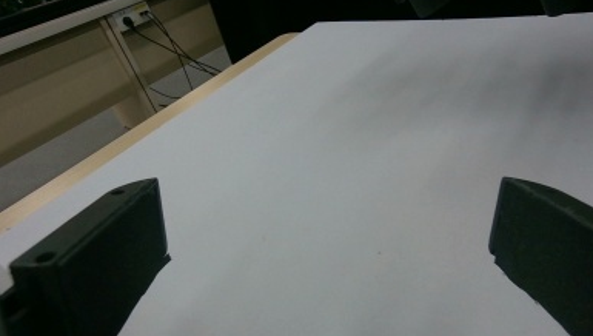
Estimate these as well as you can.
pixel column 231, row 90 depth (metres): 0.523
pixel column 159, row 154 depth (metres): 0.408
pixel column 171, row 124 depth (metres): 0.471
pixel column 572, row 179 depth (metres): 0.251
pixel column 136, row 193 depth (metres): 0.083
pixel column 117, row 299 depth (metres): 0.074
